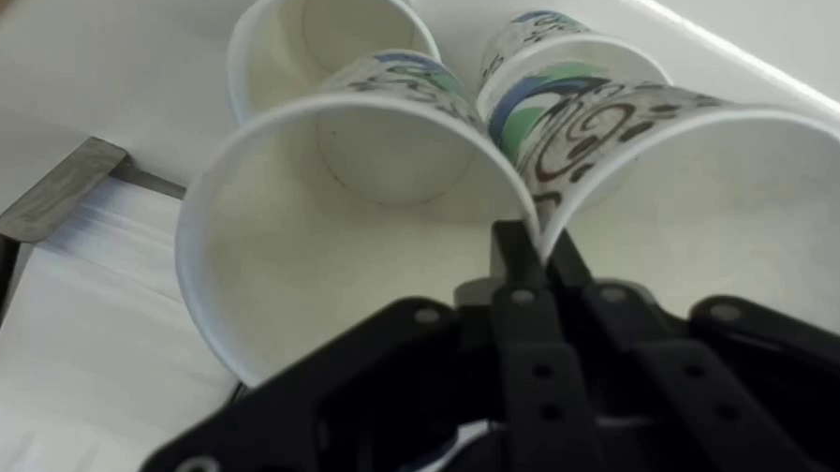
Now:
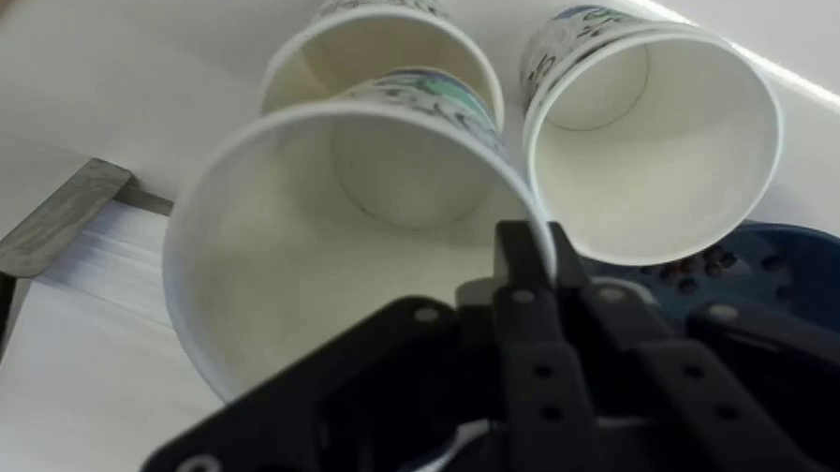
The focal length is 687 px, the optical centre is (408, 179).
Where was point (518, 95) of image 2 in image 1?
[476, 89]
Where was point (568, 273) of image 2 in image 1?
on the gripper
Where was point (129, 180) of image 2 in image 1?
[124, 157]
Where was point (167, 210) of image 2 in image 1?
[160, 188]
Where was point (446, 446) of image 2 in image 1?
on the gripper
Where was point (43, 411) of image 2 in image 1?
[42, 365]
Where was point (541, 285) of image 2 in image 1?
on the gripper
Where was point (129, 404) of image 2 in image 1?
[120, 360]
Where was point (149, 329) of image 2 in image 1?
[139, 292]
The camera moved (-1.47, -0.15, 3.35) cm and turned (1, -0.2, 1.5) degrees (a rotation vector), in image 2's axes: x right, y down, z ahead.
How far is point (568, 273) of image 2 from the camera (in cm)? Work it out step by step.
Same point in image 1: it moves with the camera, so can't triangulate
Estimated depth: about 13.9 cm
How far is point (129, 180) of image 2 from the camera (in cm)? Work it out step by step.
Same point in image 1: (124, 157)
Lens distortion: small
With the camera's turn undone = (124, 157) rotated by (-1, 0.2, -1.5) degrees = (127, 176)
Shift in y = 176 - 180 = -4 px, too small to triangulate
Estimated depth: about 38.1 cm
